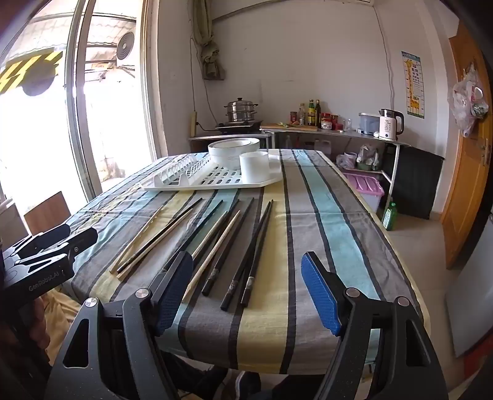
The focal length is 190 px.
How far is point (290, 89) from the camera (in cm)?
150.8
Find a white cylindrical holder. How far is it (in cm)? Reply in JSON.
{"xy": [254, 164], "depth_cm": 40.8}
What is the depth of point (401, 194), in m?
1.353
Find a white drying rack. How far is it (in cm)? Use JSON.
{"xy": [211, 174], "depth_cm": 53.1}
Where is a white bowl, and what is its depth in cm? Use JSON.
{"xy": [225, 153], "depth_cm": 49.6}
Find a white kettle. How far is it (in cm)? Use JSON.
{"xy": [387, 132], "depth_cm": 101.0}
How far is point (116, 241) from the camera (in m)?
0.275
